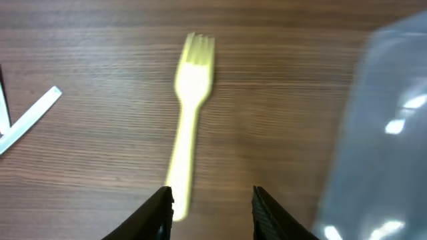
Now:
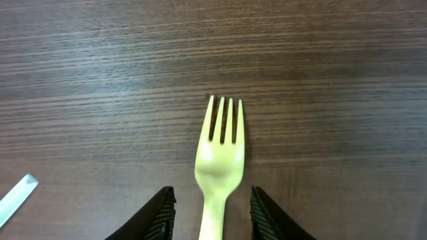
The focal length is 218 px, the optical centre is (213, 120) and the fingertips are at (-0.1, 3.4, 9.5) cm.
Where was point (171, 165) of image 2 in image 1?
[159, 83]
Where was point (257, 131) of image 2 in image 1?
[222, 61]
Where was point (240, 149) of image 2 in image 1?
[209, 73]
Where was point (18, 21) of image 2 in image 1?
out of view
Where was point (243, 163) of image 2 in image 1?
[210, 81]
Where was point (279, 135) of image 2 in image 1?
[237, 65]
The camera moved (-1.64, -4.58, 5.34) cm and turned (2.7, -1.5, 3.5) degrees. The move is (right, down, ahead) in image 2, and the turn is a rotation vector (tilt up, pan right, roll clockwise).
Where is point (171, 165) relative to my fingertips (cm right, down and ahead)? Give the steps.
In image 1: (159, 83)
Lens distortion: small
Corrected for the turn = (159, 83) rotated by (-2.7, 1.5, -3.5) degrees = (164, 97)
Parallax in y = 97 − 165 = -68 px
Pixels from centre = 97 − 120 = -23 px
Depth = (focal length × move down − pixels from centre × move ahead) / parallax = (218 × (-4.58) − (-23) × 5.34) / (-68) = (-998.44 − (-122.82)) / (-68) = -875.62 / (-68) = 12.9 cm
Right of the camera = (x − centre x) × depth / focal length = (171 − 213) × 12.9 / 218 = -2.5 cm
Down from the camera = (y − centre y) × depth / focal length = (165 − 120) × 12.9 / 218 = 2.7 cm
Offset = (right, down, depth) − fingertips = (-2.5, 2.7, 12.9) − (-0.1, 3.4, 9.5) = (-2.4, -0.7, 3.4) cm
Would closing now pinch that exact spot? no
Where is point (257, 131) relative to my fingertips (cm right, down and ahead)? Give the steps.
In image 1: (222, 61)
Lens distortion: small
Corrected for the turn = (222, 61) rotated by (-2.7, 1.5, -3.5) degrees = (224, 71)
Parallax in y = 71 − 131 = -60 px
Pixels from centre = 71 − 120 = -49 px
Depth = (focal length × move down − pixels from centre × move ahead) / parallax = (218 × (-4.58) − (-49) × 5.34) / (-60) = (-998.44 − (-261.66)) / (-60) = -736.78 / (-60) = 12.3 cm
Right of the camera = (x − centre x) × depth / focal length = (257 − 213) × 12.3 / 218 = 2.5 cm
Down from the camera = (y − centre y) × depth / focal length = (131 − 120) × 12.3 / 218 = 0.6 cm
Offset = (right, down, depth) − fingertips = (2.5, 0.6, 12.3) − (-0.1, 3.4, 9.5) = (2.6, -2.8, 2.8) cm
Would closing now pinch that exact spot? no
